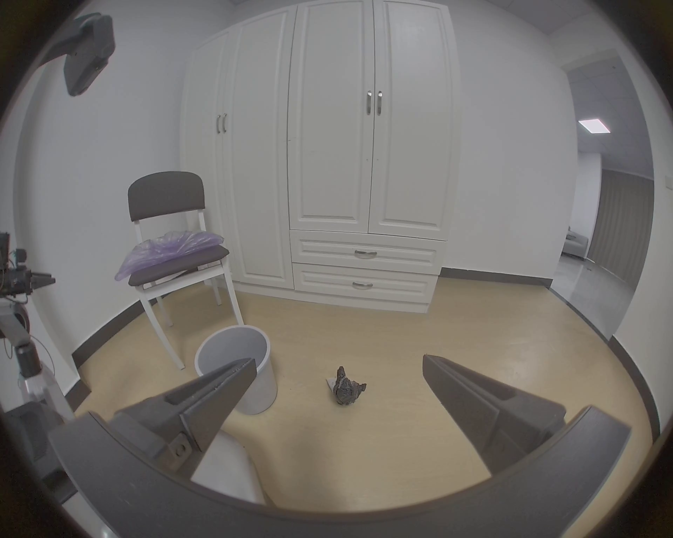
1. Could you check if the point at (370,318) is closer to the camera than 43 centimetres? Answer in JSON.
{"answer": false}
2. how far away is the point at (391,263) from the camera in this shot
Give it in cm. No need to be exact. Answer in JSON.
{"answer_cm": 90}
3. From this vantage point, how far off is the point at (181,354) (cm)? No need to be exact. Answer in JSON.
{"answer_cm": 64}
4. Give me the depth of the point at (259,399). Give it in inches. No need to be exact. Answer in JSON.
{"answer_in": 18}
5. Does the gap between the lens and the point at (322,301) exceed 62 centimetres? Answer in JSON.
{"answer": true}
